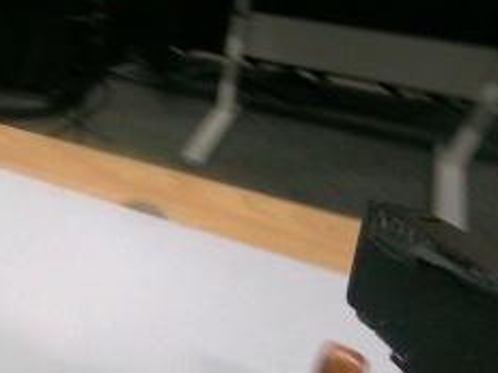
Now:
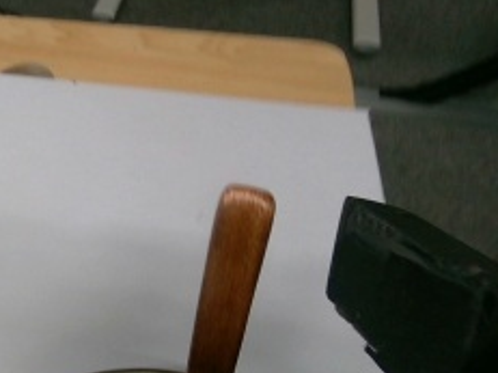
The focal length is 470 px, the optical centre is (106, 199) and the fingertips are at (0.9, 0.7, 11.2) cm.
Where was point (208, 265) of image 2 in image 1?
out of view
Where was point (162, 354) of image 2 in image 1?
out of view
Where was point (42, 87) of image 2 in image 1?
[155, 224]
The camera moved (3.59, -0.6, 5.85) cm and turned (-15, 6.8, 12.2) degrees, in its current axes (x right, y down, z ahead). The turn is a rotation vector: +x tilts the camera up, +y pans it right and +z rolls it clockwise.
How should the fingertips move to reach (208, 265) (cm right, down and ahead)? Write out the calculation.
Same point in image 1: out of view, so can't triangulate
Depth ≈ 13.2 cm
Right of the camera = (x − centre x) × depth ÷ focal length = (208 − 106) × 13.2 ÷ 470 = 2.9 cm
Down from the camera = (y − centre y) × depth ÷ focal length = (265 − 199) × 13.2 ÷ 470 = 1.9 cm
Offset = (right, down, depth) − fingertips = (2.9, 1.9, 13.2) − (0.9, 0.7, 11.2) = (2.0, 1.2, 2.0) cm
Is that point where the fingertips would close? maybe
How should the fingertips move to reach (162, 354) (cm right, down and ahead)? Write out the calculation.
Same point in image 1: out of view, so can't triangulate
Depth ≈ 22.5 cm
Right of the camera = (x − centre x) × depth ÷ focal length = (162 − 106) × 22.5 ÷ 470 = 2.7 cm
Down from the camera = (y − centre y) × depth ÷ focal length = (354 − 199) × 22.5 ÷ 470 = 7.4 cm
Offset = (right, down, depth) − fingertips = (2.7, 7.4, 22.5) − (0.9, 0.7, 11.2) = (1.8, 6.7, 11.3) cm
Is that point where the fingertips would close? no
